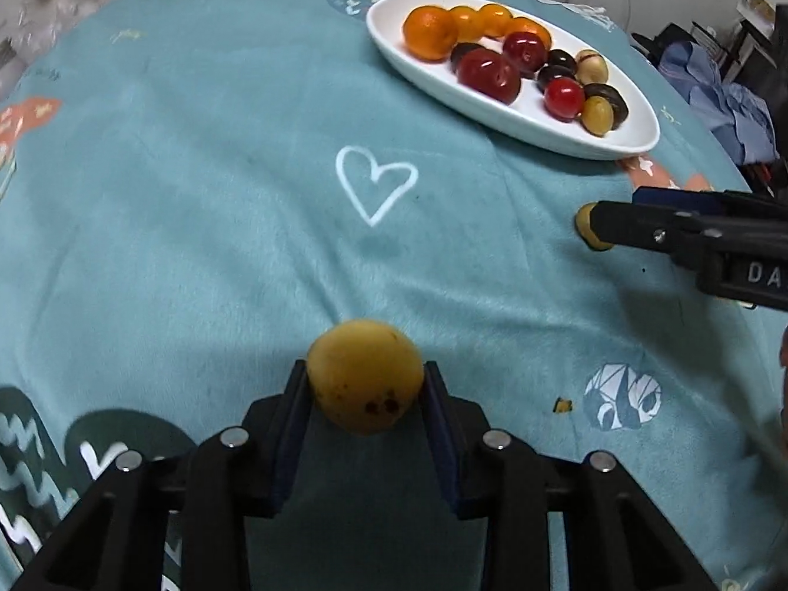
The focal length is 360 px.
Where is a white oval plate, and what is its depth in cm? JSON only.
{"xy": [526, 118], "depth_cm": 16.6}
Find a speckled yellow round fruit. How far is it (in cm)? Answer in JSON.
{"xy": [365, 368], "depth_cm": 10.3}
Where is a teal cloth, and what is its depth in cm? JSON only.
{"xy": [176, 235], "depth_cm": 15.1}
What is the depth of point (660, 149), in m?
0.232
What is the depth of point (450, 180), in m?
0.182
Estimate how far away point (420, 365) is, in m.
0.113
